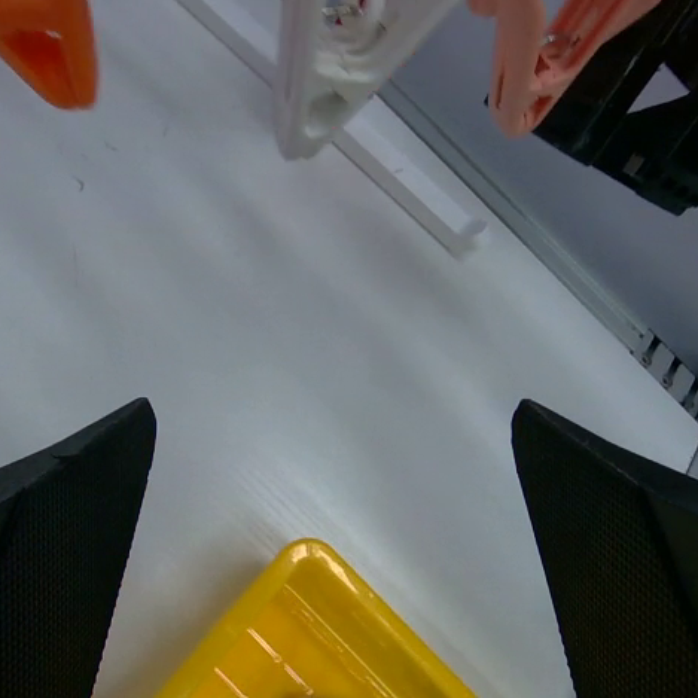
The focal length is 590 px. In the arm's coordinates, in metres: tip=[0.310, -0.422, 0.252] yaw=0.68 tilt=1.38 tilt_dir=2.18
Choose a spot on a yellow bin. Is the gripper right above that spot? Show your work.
Yellow bin: at (308, 631)
Spot straight below the gripper: (197, 551)
Error right in the picture ≈ 0.069 m
Error up in the picture ≈ -0.042 m
Picture right, in the arm's axes = (cos(yaw), sin(yaw)) = (cos(0.68), sin(0.68)) = (0.778, 0.629)
Picture up, in the arm's axes = (-sin(yaw), cos(yaw)) = (-0.629, 0.778)
Move = error right × picture right + error up × picture up = 0.069 × (0.778, 0.629) + (-0.042) × (-0.629, 0.778) = (0.080, 0.011) m
New position = tip + move = (0.310, -0.422) + (0.080, 0.011) = (0.390, -0.411) m
Distance to move = √(0.080² + 0.011²) = 0.081 m
Lined up (within 0.02 m)? 0.081 ≥ 0.02, so no
